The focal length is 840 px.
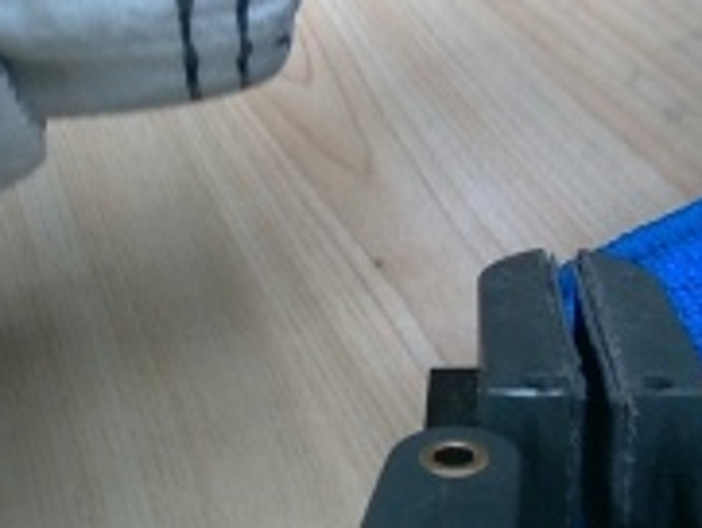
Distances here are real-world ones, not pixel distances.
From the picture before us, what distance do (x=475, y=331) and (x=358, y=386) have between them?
26 millimetres

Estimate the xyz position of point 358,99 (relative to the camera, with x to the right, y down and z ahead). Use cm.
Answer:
(0.3, -4.3, 22.5)

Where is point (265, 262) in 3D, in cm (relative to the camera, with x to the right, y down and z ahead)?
(-1.9, 0.0, 19.8)

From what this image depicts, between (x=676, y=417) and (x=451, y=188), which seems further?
(x=451, y=188)

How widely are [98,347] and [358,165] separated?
0.238 feet

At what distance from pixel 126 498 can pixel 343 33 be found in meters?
0.139

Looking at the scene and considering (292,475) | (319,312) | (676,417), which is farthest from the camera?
(319,312)

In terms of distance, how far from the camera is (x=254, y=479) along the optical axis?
166 mm

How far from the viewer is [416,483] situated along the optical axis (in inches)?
2.66

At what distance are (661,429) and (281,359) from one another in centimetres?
11.6

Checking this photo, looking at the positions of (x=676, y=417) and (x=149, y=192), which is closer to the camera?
(x=676, y=417)

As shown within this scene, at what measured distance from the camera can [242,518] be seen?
0.530 feet

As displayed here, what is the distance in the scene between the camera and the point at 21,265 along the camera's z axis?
0.704 ft

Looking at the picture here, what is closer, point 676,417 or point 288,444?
point 676,417

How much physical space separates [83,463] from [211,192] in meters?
0.072

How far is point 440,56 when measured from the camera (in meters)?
0.229

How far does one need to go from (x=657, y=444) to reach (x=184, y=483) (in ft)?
0.378

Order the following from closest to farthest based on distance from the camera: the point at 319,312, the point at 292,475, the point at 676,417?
the point at 676,417 < the point at 292,475 < the point at 319,312

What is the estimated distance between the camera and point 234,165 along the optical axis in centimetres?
22.0

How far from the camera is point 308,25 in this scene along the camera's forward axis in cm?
24.8

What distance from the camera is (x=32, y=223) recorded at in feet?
0.730

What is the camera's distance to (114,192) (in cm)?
22.3

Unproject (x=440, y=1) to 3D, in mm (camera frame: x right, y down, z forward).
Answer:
(26, -76, 243)
